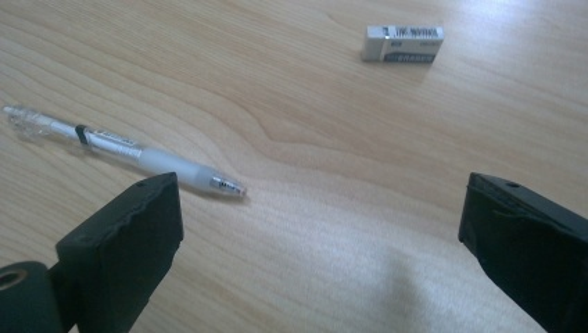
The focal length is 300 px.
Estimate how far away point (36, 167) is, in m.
0.156
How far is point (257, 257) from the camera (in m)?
0.130
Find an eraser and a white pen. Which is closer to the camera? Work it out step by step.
Eraser: at (404, 43), depth ≈ 17.3 cm
White pen: at (125, 147), depth ≈ 14.9 cm
Compare the depths: 14.9 < 17.3
Closer: white pen
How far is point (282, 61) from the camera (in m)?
0.188
